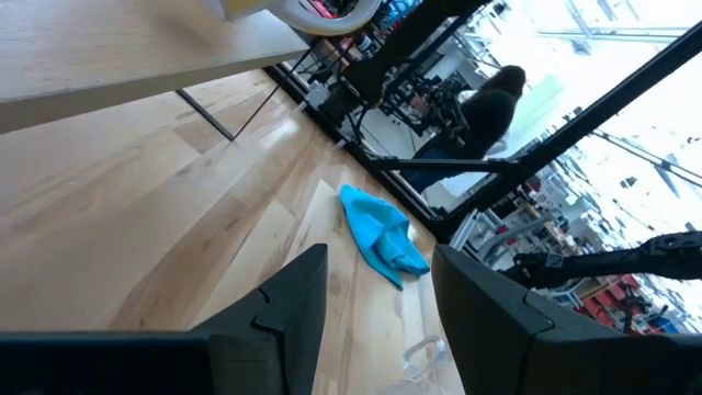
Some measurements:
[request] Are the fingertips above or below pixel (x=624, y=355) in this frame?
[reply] above
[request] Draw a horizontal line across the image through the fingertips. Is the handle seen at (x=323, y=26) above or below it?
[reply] above
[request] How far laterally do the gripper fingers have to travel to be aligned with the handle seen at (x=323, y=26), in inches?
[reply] left: 1.1
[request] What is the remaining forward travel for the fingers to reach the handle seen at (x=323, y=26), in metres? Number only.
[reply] 0.135
